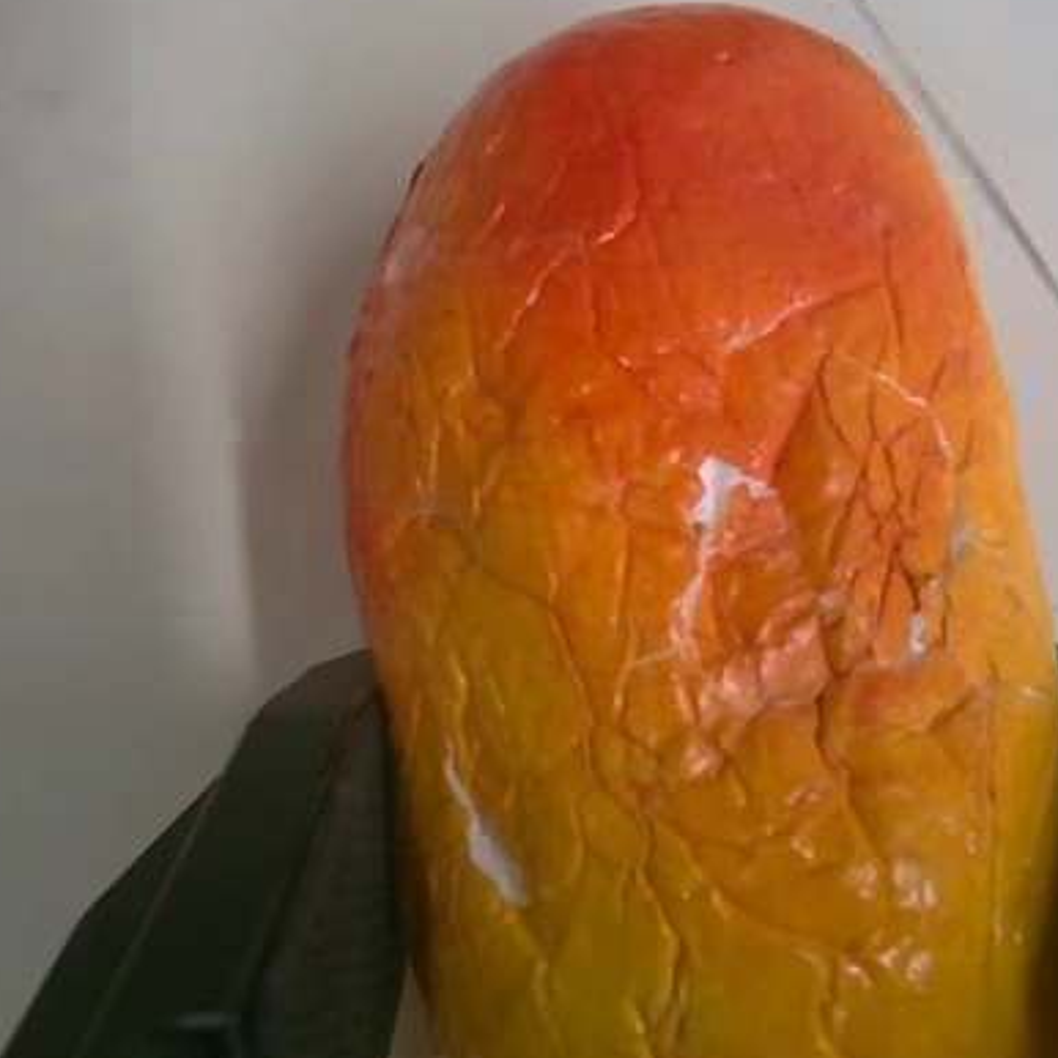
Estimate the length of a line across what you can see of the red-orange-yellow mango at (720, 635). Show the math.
Actual size ≈ 4.4 cm
Edge pixels: (384, 695), (1040, 579)
Size in pixels = sqrt((1040 - 384)^2 + (695 - 579)^2) = 666 px
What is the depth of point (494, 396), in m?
0.07
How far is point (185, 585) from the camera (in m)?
0.10
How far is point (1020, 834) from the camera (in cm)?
7.0
